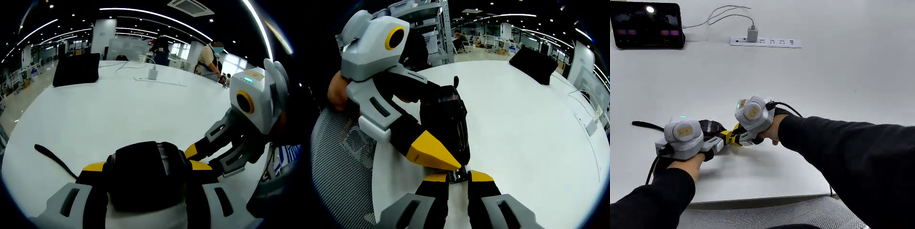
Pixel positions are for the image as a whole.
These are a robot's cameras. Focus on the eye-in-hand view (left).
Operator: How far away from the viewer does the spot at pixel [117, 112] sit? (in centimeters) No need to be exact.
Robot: about 24 centimeters
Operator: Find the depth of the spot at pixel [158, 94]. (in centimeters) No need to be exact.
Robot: about 37 centimeters
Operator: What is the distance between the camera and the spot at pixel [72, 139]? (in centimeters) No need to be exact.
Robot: about 15 centimeters
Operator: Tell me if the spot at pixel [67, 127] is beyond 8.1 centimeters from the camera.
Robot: yes
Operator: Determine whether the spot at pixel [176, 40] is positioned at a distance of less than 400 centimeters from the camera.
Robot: no
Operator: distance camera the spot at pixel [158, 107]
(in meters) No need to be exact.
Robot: about 0.30 meters
